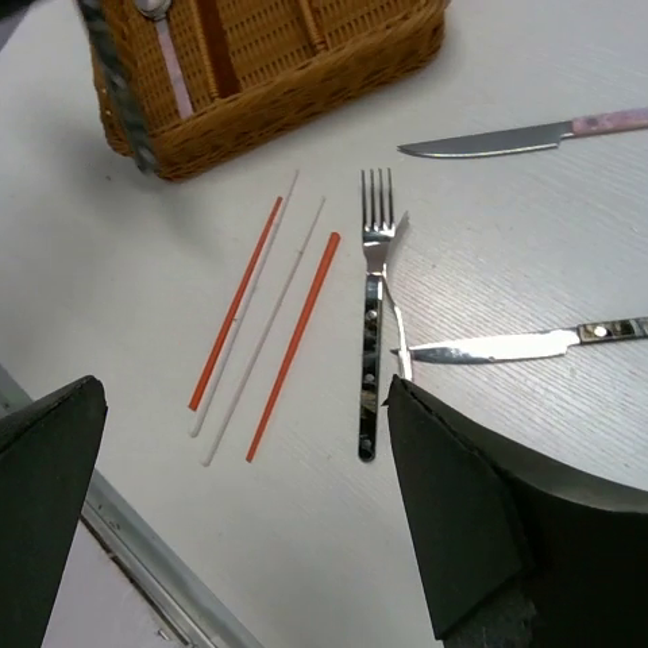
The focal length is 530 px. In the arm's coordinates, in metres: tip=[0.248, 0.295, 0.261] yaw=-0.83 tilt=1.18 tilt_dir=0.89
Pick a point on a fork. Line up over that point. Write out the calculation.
Fork: at (377, 196)
Going straight down, the gripper lands at: (377, 443)
Gap right in the picture ~ 0.009 m
Gap up in the picture ~ 0.189 m
Picture right, in the arm's axes = (cos(yaw), sin(yaw)) = (cos(-0.83), sin(-0.83)) = (0.675, -0.738)
Picture up, in the arm's axes = (-sin(yaw), cos(yaw)) = (0.738, 0.675)
Move = gap right * picture right + gap up * picture up = 0.009 * (0.675, -0.738) + 0.189 * (0.738, 0.675) = (0.146, 0.121) m
Target = tip + move = (0.248, 0.295) + (0.146, 0.121) = (0.394, 0.416) m
Distance to move = sqrt(0.146**2 + 0.121**2) = 0.190 m
Lined up to begin with (within 0.02 m)? 0.190 >= 0.02, so no
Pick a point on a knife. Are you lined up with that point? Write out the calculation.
Knife: at (535, 138)
Going straight down, the gripper lands at: (377, 443)
Gap right in the picture ~ 0.126 m
Gap up in the picture ~ 0.214 m
Picture right, in the arm's axes = (cos(yaw), sin(yaw)) = (cos(-0.83), sin(-0.83)) = (0.675, -0.738)
Picture up, in the arm's axes = (-sin(yaw), cos(yaw)) = (0.738, 0.675)
Move = gap right * picture right + gap up * picture up = 0.126 * (0.675, -0.738) + 0.214 * (0.738, 0.675) = (0.243, 0.051) m
Target = tip + move = (0.248, 0.295) + (0.243, 0.051) = (0.491, 0.346) m
Distance to move = sqrt(0.243**2 + 0.051**2) = 0.248 m
Lined up (within 0.02 m)? 0.248 >= 0.02, so no
